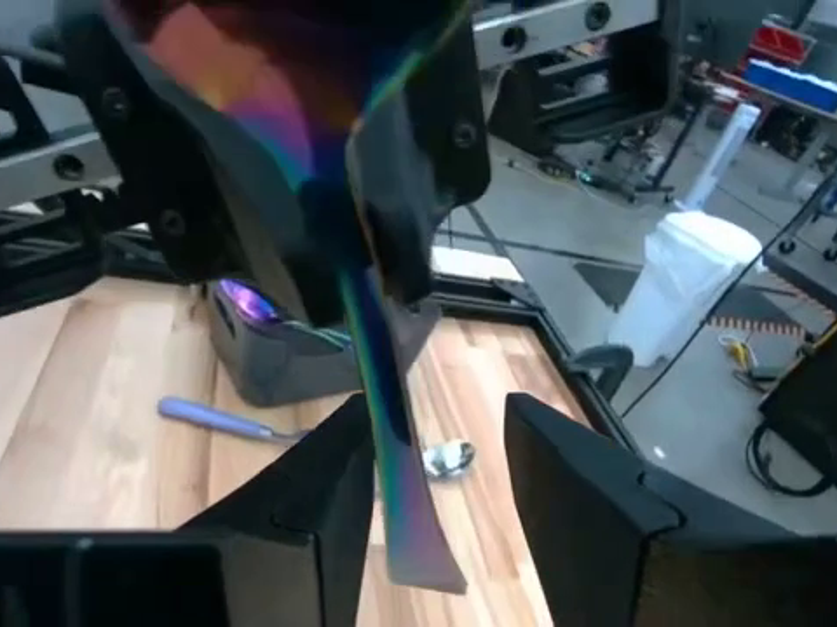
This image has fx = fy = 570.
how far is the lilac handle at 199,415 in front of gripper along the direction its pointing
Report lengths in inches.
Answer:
12.1 in
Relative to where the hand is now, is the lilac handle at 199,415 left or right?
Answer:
left
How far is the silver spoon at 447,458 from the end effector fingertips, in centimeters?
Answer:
40.8 cm
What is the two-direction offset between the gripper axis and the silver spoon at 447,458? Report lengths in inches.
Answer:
1.3 in right, then 9.4 in down
